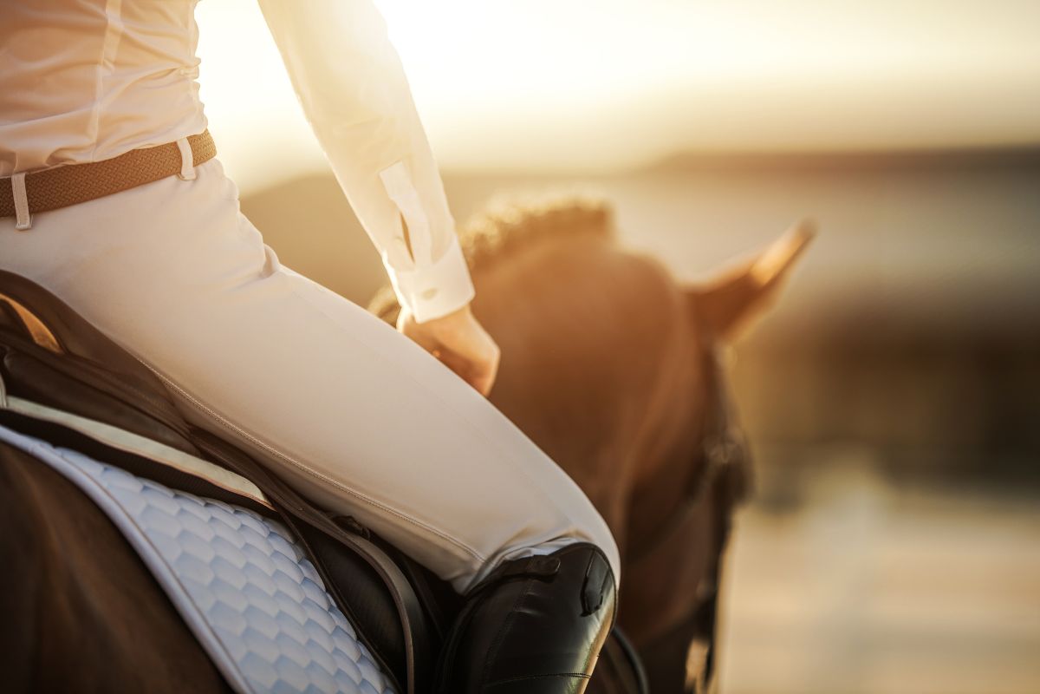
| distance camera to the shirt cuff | 4.3 feet |
